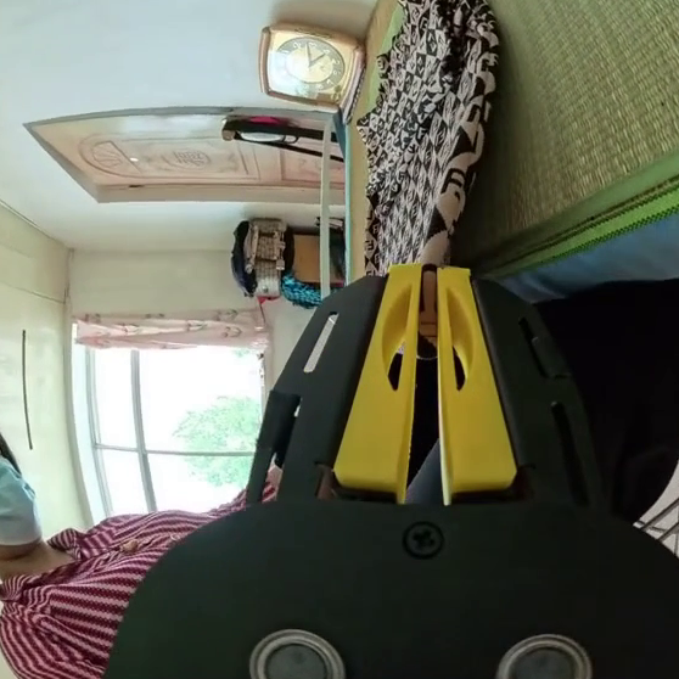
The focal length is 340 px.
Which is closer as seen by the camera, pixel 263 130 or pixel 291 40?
pixel 291 40

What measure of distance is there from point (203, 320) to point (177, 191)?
51.94 inches

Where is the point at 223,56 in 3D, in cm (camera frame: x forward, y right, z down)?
(105.7, -55.5, -109.0)

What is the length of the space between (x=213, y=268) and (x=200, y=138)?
1812 millimetres

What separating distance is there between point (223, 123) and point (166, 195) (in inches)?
41.51

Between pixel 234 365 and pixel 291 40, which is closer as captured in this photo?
pixel 291 40

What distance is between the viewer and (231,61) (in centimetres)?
108.7

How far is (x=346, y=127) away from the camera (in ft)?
4.267

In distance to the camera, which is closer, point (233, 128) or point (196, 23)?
point (196, 23)

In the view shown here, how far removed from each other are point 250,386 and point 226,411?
37.3cm

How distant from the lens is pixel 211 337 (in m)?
3.287

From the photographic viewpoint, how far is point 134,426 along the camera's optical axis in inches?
136.65

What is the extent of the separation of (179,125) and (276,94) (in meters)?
0.654

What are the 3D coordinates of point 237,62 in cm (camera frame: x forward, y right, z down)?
(109.7, -49.9, -109.1)

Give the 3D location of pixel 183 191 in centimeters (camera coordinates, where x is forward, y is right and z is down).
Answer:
(231.7, -123.1, -103.1)

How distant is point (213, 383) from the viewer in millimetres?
3508

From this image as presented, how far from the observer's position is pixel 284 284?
280.9 cm

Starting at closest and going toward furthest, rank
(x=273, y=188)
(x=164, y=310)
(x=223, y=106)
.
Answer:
(x=223, y=106)
(x=273, y=188)
(x=164, y=310)

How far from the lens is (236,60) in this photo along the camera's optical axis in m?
1.083

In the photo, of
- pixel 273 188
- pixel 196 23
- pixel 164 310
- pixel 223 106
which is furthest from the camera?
pixel 164 310

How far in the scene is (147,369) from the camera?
3.479 metres

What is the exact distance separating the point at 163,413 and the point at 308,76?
11.385 feet

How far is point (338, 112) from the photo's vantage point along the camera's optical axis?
129.8 centimetres
